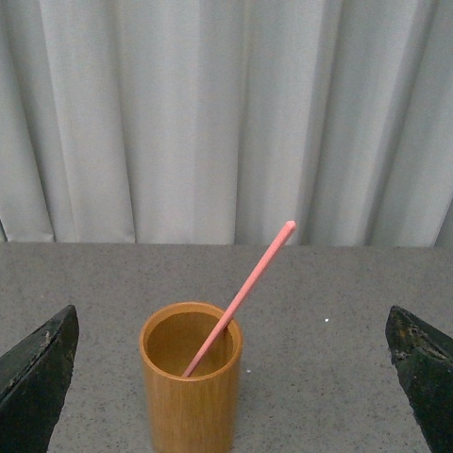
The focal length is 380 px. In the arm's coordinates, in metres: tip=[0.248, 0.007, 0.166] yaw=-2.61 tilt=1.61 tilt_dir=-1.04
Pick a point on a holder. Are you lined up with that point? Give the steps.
Holder: at (191, 378)
Going straight down, the gripper lands: below the picture
Offset right in the picture: about -0.014 m
Offset up in the picture: about 0.104 m
Picture right, in the arm's axes = (cos(yaw), sin(yaw)) = (cos(-2.61), sin(-2.61)) = (-0.862, -0.507)
Picture up, in the arm's axes = (-sin(yaw), cos(yaw)) = (0.507, -0.862)
Move = offset right * picture right + offset up * picture up = -0.014 * (-0.862, -0.507) + 0.104 * (0.507, -0.862) = (0.065, -0.083) m
Goal = tip + move = (0.248, 0.007) + (0.065, -0.083) = (0.313, -0.076) m
Length of the move = sqrt(0.065^2 + (-0.083)^2) = 0.105 m
Lined up (within 0.02 m)? 0.105 >= 0.02, so no
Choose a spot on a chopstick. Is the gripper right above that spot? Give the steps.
Chopstick: at (243, 293)
Going straight down, the gripper lands: below the picture
Offset right in the picture: about 0.026 m
Offset up in the picture: about 0.154 m
Picture right, in the arm's axes = (cos(yaw), sin(yaw)) = (cos(-2.61), sin(-2.61)) = (-0.862, -0.507)
Picture up, in the arm's axes = (-sin(yaw), cos(yaw)) = (0.507, -0.862)
Move = offset right * picture right + offset up * picture up = 0.026 * (-0.862, -0.507) + 0.154 * (0.507, -0.862) = (0.056, -0.146) m
Goal = tip + move = (0.248, 0.007) + (0.056, -0.146) = (0.304, -0.139) m
Length of the move = sqrt(0.056^2 + (-0.146)^2) = 0.156 m
Lined up (within 0.02 m)? 0.156 >= 0.02, so no
